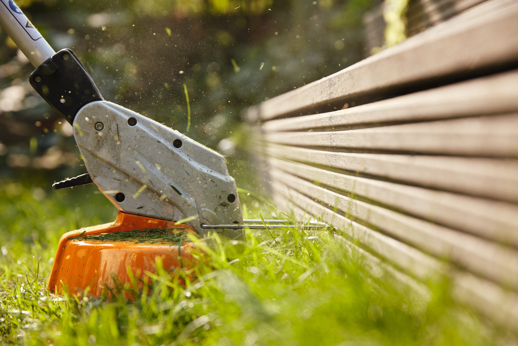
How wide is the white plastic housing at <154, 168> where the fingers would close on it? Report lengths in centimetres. 9.8
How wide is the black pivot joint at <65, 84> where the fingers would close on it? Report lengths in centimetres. 5.2
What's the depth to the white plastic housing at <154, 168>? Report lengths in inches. 18.4
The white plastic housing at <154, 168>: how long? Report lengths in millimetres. 200
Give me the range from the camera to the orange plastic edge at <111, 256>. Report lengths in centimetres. 40.3
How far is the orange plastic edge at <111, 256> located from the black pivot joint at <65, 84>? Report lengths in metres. 0.188
